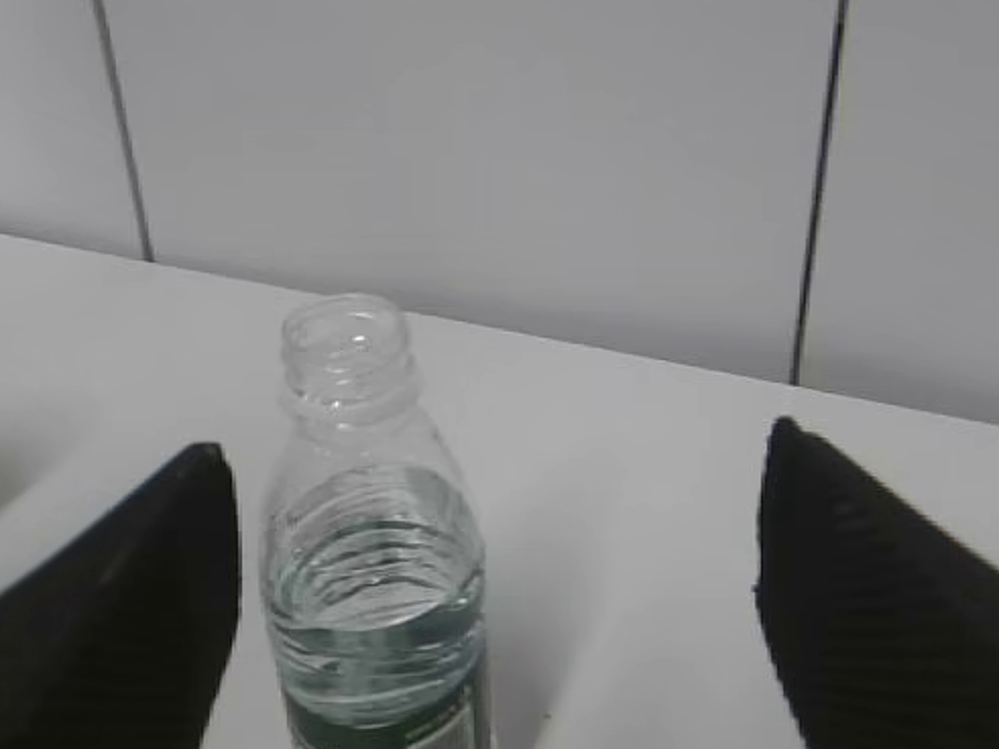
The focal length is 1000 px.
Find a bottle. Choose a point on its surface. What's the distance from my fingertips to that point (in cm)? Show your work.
Where the fingertips would meet: at (497, 492), depth ≈ 12.1 cm
Bottle: at (377, 585), depth ≈ 25.6 cm
Forward = object depth − fingertip depth = 25.6 − 12.1 = 13.5 cm
Right of the fingertips ≈ -3.2 cm
Down from the fingertips ≈ 5.2 cm
Distance = √(forward² + right² + down²) = √(13.5² + (-3.2)² + 5.2²) = 14.8 cm
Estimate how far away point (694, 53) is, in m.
0.470
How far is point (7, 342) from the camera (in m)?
0.576
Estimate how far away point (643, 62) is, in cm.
48.1
